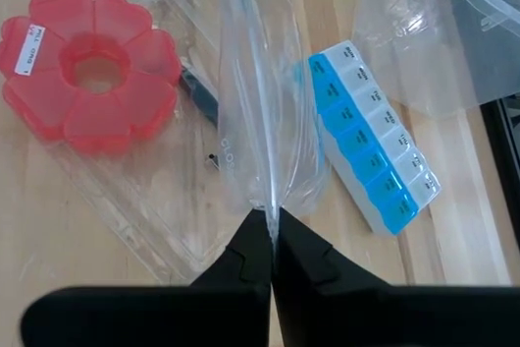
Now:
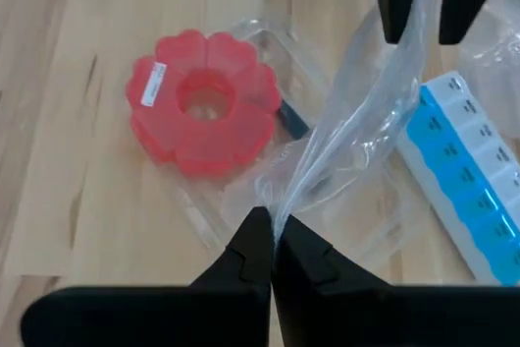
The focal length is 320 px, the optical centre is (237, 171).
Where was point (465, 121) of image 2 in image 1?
[359, 87]
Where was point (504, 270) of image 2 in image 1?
[393, 220]
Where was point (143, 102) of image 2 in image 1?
[18, 70]
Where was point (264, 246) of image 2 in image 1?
on the gripper
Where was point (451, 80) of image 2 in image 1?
[346, 48]
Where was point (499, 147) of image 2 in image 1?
[387, 111]
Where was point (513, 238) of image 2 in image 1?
[399, 190]
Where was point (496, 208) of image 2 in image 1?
[386, 165]
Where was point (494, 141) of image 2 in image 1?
[383, 105]
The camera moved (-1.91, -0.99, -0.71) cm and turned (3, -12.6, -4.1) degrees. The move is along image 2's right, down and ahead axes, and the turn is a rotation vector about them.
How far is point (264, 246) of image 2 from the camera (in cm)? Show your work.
Same point in image 1: it moves with the camera, so can't triangulate
Depth by eye ≈ 7.7 cm
